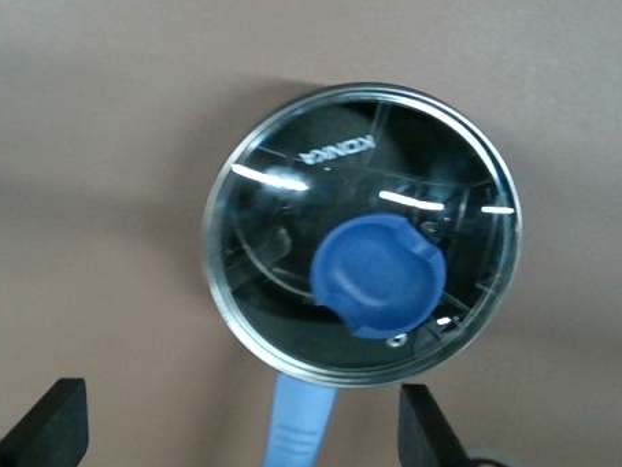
open gripper how much for the blue knob (inches)? Number only.
2.4
From the camera, how far is the blue knob (inches)? Number only.
9.6
